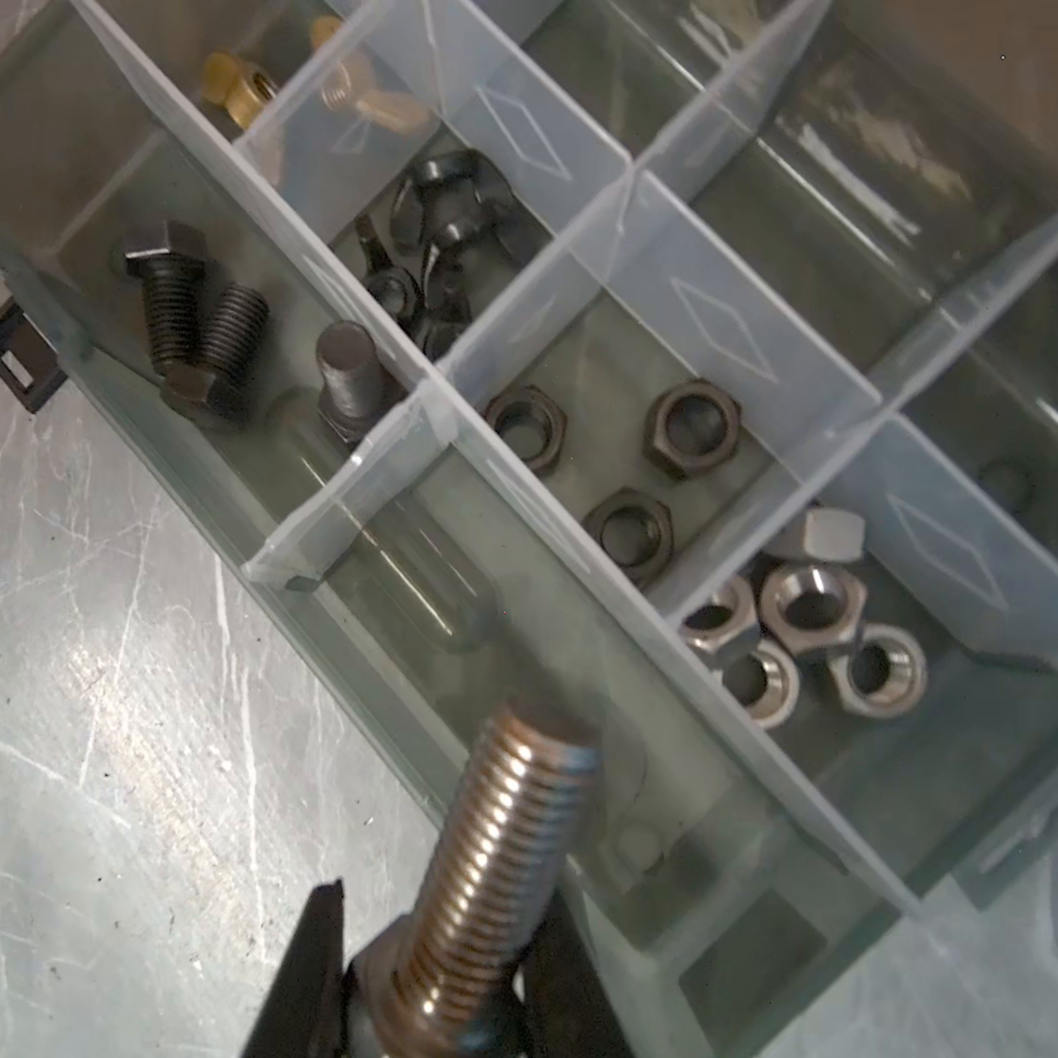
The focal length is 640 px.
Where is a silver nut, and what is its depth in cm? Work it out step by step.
Location: (879, 675)
Edges: (846, 710), (915, 641)
Size in the image = sqrt((915 - 846)^2 + (710 - 641)^2) = 98 px
Actual size: about 2.6 cm
Depth = focal length * actual size / size in the image = 640 * 2.6 / 98 = 17.0 cm
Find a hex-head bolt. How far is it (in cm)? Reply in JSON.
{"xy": [163, 255], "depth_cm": 19.3}
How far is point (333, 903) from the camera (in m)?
0.078
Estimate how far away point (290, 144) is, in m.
0.164
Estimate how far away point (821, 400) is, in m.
0.146
